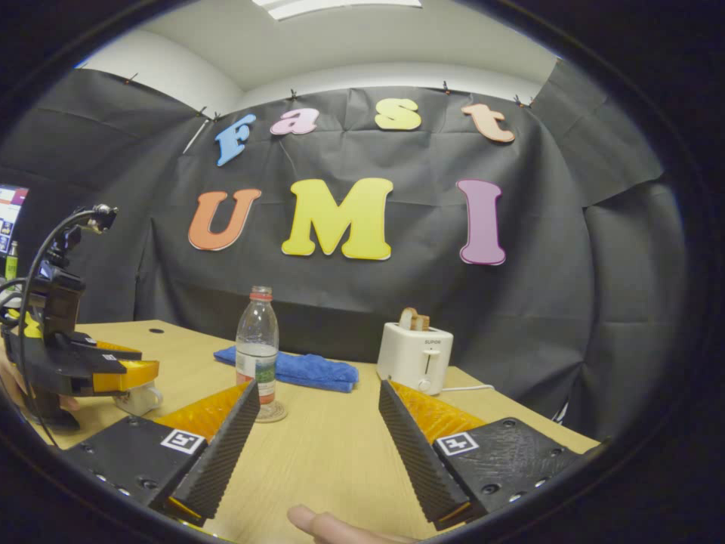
Prompt: For this image, determine the depth of the bare wooden table at pixel (328, 453). Give it in cm. No need to be exact.
Response: approximately 23 cm

Prompt: How far off is the teapot at pixel (140, 397) from whoever took this picture, in cm? No need to be exact.
Response: approximately 16 cm

Prompt: What is the distance between the camera and the spot at pixel (234, 244), in cm? No need to be exact.
Response: approximately 83 cm

Prompt: How far is the spot at pixel (361, 357) from where the picture was taken, in cm? No need to be exact.
Response: approximately 73 cm

